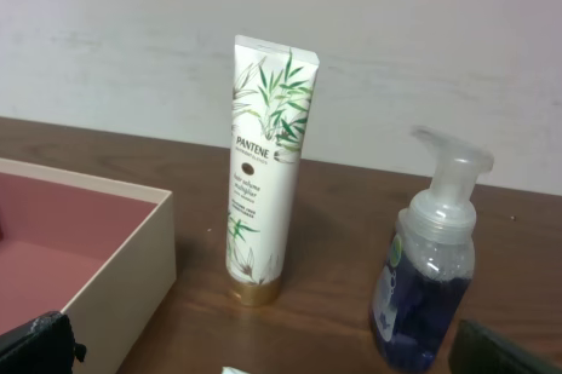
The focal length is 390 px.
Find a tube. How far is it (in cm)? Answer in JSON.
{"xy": [275, 75], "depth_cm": 25.0}
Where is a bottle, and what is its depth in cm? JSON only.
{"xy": [425, 277], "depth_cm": 25.0}
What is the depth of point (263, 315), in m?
0.331
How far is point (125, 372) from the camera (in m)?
0.275
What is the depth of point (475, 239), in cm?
45.7
